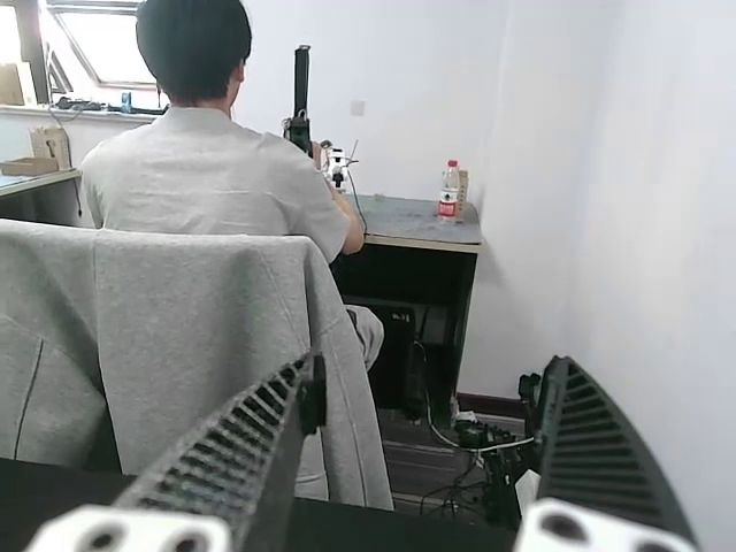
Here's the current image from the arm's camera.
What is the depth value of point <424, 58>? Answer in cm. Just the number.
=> 179.4
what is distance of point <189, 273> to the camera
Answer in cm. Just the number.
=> 63.5
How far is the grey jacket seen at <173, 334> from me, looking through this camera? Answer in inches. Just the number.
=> 25.7
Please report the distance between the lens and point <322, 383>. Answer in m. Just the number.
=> 0.124
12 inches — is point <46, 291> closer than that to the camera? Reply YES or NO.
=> NO
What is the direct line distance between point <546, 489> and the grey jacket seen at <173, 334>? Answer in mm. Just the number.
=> 637
